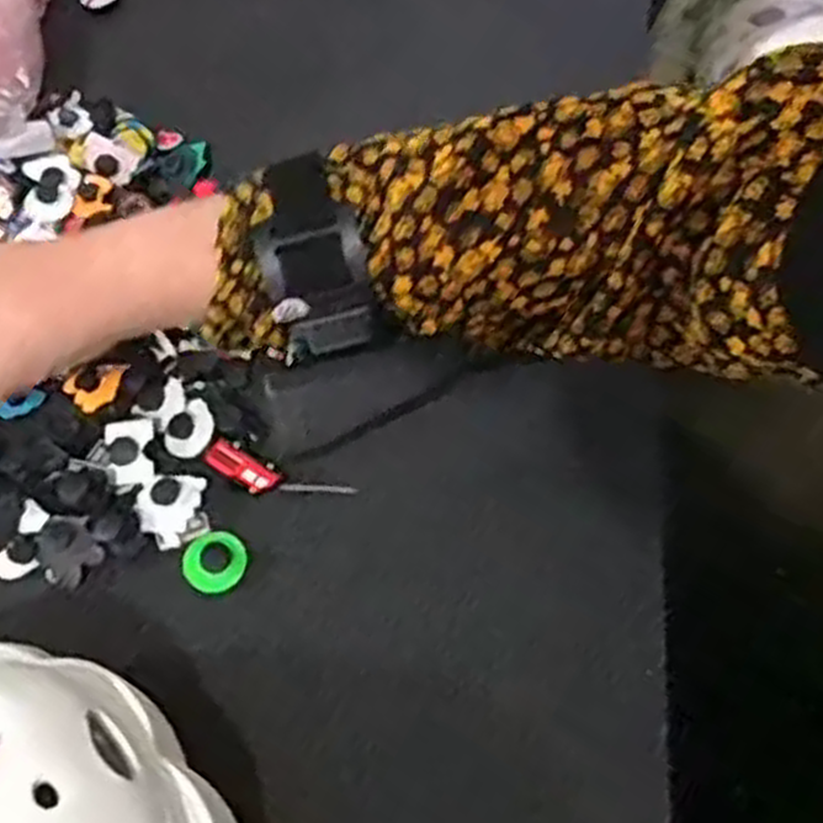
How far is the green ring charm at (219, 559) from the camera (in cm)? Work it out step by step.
Opposite edges: (179, 563), (249, 563)
Actual size ≈ 2.7 cm
Size in pixels = 249 - 179 = 70 px
Focal length ≈ 950 px
Distance from the camera = focal length * actual size / size in pixels = 950 * 2.7 / 70 = 36.6 cm
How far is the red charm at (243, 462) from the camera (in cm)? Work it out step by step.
Opposite edges: (208, 448), (277, 489)
Actual size ≈ 3.3 cm
Size in pixels = sqrt((277 - 208)^2 + (489 - 448)^2) = 80 px
Distance from the camera = focal length * actual size / size in pixels = 950 * 3.3 / 80 = 39.2 cm
